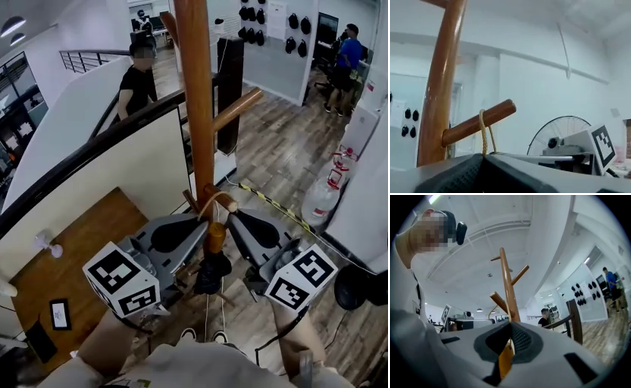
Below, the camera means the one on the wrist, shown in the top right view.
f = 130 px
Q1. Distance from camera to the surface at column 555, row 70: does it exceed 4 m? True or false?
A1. false

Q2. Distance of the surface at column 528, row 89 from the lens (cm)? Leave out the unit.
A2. 149.0

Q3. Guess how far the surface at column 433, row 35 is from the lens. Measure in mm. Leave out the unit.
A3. 1069

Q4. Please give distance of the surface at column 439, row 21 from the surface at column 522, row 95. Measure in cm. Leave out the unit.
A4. 126.1

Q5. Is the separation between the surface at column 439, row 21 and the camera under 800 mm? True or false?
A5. false

